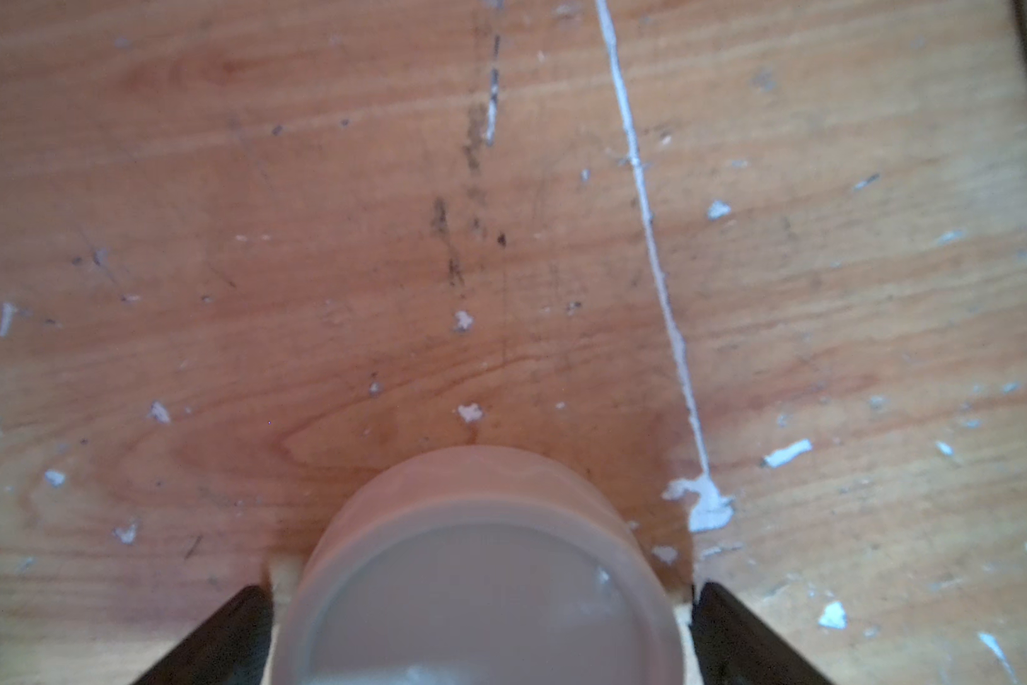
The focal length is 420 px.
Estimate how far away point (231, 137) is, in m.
0.078
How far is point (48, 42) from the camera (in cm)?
7.4
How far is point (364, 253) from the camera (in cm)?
8.3
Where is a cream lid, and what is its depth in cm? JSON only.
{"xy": [476, 629], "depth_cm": 7.7}
